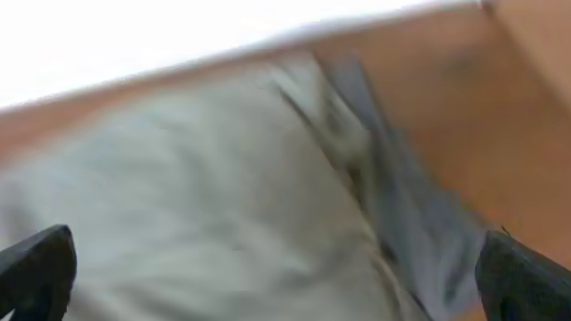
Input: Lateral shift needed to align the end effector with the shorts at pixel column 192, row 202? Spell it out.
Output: seven centimetres left
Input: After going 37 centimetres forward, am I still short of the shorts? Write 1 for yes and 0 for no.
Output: 0
